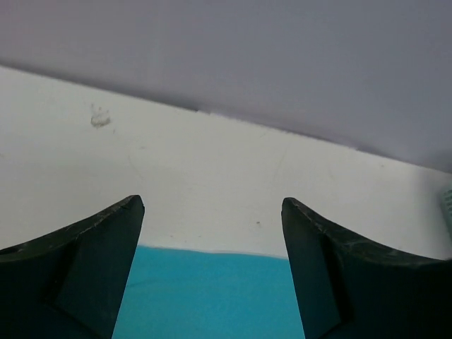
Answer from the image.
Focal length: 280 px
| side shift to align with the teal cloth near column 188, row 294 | left: 32 mm |
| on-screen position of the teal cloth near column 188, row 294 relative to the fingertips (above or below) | below |
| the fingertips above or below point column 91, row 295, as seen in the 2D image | above |
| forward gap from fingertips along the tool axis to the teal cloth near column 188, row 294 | 13 mm |
